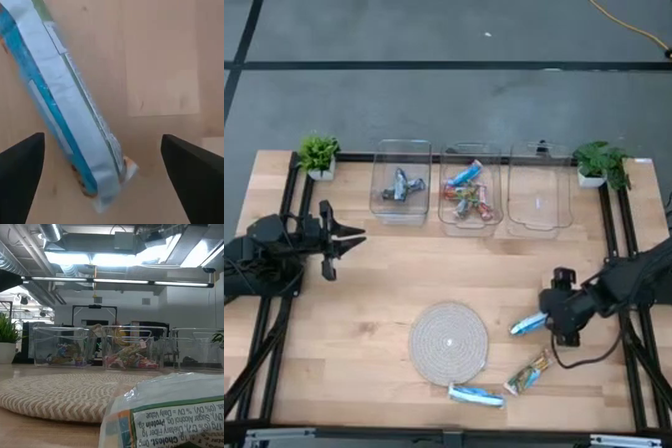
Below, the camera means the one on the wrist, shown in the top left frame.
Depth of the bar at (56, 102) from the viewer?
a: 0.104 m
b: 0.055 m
a
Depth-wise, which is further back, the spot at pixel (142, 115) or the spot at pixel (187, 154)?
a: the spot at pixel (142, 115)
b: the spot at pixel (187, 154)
a
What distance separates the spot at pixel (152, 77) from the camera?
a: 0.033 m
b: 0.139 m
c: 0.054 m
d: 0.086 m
b
